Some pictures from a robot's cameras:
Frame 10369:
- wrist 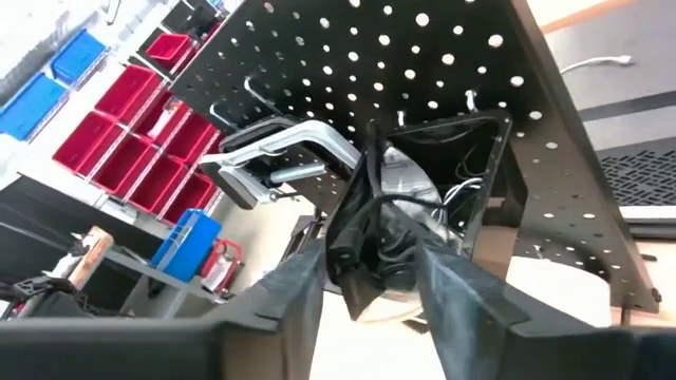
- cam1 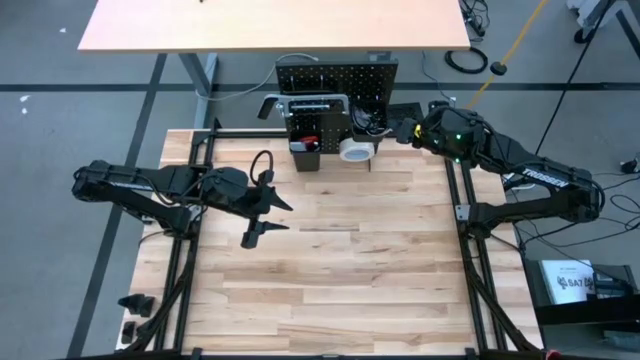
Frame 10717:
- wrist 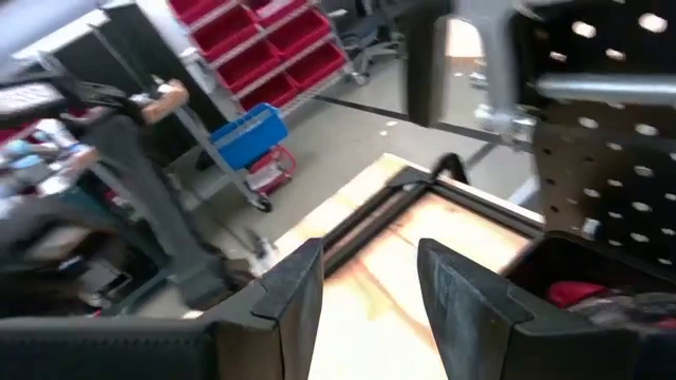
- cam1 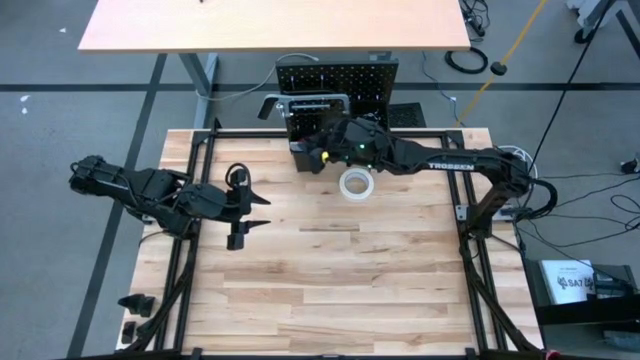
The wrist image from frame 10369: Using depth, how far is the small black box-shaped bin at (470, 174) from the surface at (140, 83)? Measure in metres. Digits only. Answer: 3.82
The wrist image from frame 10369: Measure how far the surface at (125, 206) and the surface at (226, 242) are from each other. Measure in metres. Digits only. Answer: 1.56
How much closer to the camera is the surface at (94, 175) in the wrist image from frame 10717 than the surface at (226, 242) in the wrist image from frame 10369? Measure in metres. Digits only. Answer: 0.70
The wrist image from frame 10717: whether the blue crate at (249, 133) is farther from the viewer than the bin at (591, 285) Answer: yep
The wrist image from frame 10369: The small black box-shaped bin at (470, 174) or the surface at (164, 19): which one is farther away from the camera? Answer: surface at (164, 19)
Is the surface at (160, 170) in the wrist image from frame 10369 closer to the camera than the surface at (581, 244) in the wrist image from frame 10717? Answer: nope
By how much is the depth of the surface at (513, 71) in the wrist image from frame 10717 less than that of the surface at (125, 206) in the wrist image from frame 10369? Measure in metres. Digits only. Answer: 3.41
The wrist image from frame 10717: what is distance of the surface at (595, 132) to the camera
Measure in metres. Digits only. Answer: 0.18
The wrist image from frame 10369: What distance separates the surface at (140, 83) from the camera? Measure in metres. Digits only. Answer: 3.29
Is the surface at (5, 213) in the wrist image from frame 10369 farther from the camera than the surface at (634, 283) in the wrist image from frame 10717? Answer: yep
